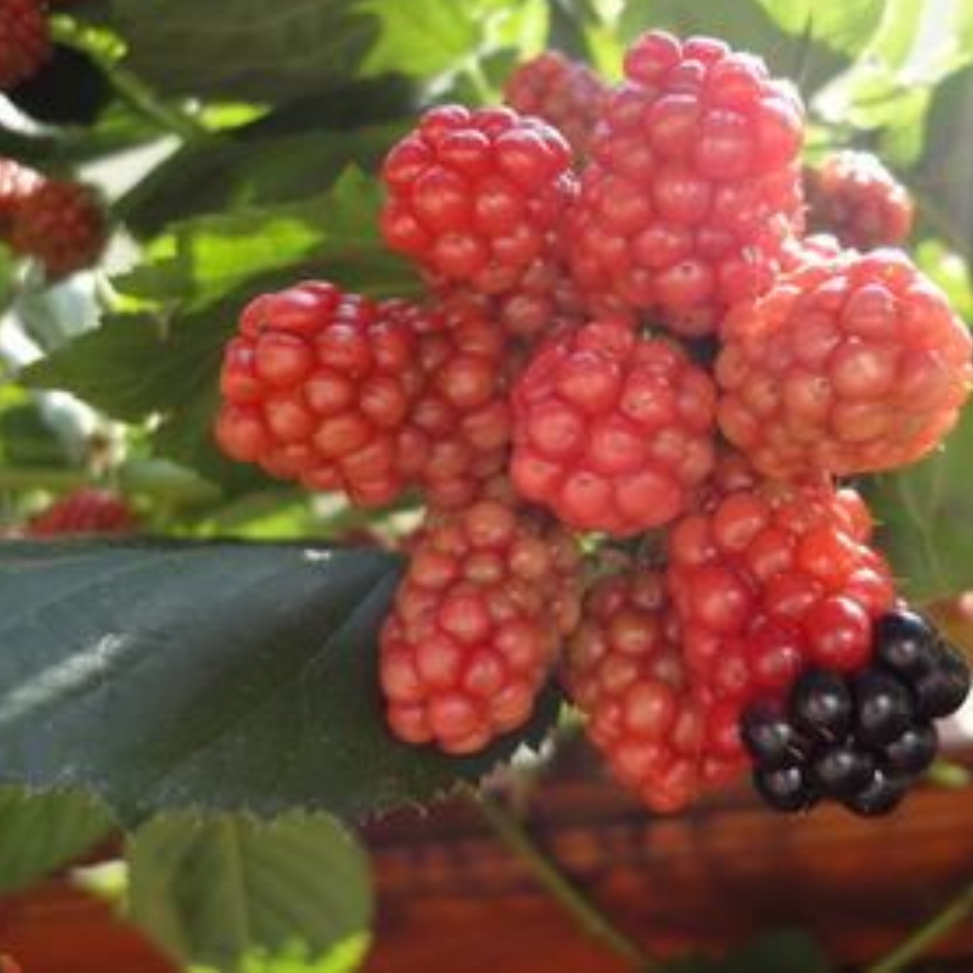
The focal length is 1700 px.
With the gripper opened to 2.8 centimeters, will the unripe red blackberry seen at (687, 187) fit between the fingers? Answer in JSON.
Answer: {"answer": true}
